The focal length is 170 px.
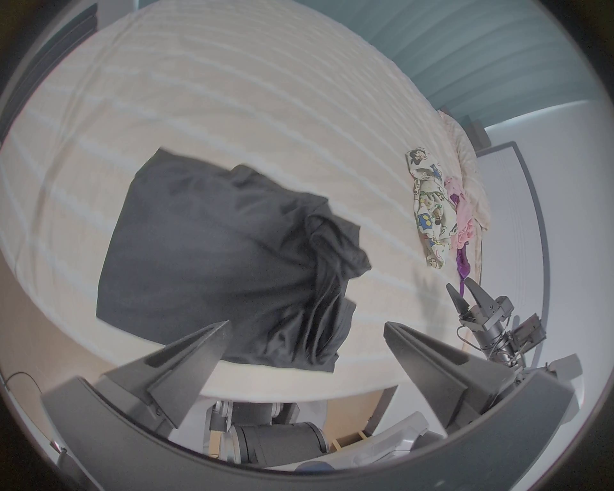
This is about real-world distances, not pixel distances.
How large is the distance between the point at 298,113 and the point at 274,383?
415 millimetres

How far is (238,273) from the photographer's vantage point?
0.16m

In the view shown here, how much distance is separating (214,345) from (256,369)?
14.7 cm

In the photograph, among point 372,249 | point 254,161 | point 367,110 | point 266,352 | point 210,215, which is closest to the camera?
point 210,215

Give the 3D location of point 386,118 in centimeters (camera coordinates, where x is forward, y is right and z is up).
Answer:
(36.0, 22.4, 35.3)

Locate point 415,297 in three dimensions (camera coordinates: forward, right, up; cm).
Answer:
(33.8, 26.0, -12.3)

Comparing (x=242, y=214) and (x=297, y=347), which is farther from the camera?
(x=297, y=347)

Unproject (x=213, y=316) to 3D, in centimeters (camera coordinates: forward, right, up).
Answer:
(14.6, -9.3, -7.2)

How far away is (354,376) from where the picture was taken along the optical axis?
243 millimetres

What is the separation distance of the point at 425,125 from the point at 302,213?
757 mm

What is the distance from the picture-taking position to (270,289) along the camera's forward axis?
0.17 metres

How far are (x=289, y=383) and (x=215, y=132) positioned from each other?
14.04 inches

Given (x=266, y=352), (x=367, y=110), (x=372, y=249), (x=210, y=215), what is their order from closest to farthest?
1. (x=210, y=215)
2. (x=266, y=352)
3. (x=372, y=249)
4. (x=367, y=110)

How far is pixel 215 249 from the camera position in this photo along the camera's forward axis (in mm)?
150

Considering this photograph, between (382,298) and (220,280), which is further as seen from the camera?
(382,298)

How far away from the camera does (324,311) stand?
188 mm

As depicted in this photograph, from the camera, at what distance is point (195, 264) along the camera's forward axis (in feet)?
0.47

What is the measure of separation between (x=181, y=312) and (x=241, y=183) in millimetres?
147

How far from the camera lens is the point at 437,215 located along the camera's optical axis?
345mm

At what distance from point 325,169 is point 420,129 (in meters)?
0.56

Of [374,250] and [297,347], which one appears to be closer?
[297,347]

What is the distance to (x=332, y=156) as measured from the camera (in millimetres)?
254

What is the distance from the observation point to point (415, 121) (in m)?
0.46
